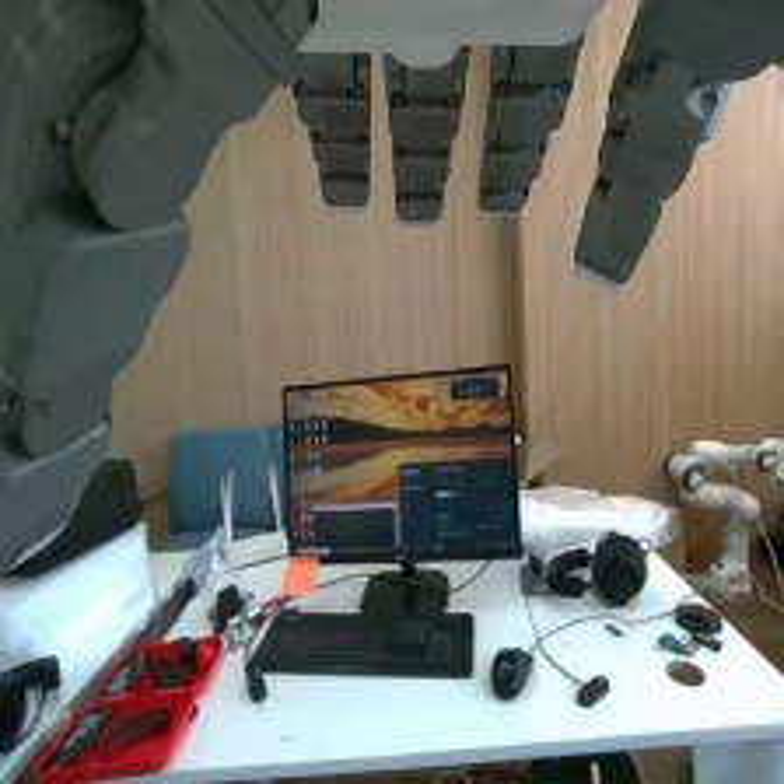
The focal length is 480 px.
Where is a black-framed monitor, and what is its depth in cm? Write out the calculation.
Location: (400, 470)
Opposite edges: (289, 486), (517, 475)
Apparent size = √((517 − 289)² + (486 − 475)²) = 228 px
True size ≈ 53.2 cm
Depth = focal length × true size / apparent size = 480 × 53.2 / 228 = 112.0 cm
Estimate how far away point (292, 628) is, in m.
1.04
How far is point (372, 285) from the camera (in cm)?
286.7
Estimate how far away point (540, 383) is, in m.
2.62
